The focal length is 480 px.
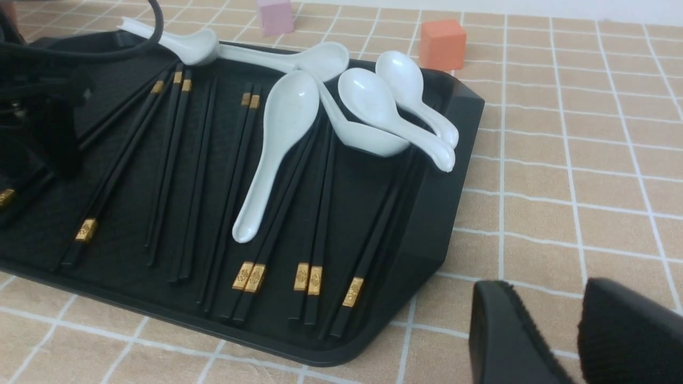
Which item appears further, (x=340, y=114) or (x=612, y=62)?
(x=612, y=62)

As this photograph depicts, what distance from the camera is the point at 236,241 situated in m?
0.32

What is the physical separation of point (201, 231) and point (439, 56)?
0.999ft

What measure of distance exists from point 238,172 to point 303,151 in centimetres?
5.3

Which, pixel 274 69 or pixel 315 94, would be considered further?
pixel 274 69

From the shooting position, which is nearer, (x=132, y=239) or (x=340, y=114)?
(x=132, y=239)

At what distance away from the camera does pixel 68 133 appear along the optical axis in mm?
350

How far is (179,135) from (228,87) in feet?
0.26

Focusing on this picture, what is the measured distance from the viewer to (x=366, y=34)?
569 millimetres

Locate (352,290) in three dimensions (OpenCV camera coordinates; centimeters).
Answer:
(0.0, 5.3, 28.6)

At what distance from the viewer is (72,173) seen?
378 millimetres

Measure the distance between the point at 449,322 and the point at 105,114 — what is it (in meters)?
0.36

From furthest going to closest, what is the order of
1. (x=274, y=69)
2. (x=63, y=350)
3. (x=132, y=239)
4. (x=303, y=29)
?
(x=303, y=29) > (x=274, y=69) > (x=132, y=239) > (x=63, y=350)

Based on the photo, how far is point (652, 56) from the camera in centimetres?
50.2

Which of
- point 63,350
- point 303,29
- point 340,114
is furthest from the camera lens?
point 303,29

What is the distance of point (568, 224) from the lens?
339 millimetres

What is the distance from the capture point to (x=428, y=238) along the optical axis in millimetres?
285

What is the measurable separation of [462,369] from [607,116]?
0.29m

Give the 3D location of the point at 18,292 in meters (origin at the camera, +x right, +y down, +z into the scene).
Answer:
(-0.219, 0.060, 0.319)

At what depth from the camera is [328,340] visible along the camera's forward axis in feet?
0.88

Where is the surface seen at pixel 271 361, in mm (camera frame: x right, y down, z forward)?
(-44, 87, 263)

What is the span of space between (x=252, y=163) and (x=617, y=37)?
0.43 metres

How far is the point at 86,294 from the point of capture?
291 millimetres
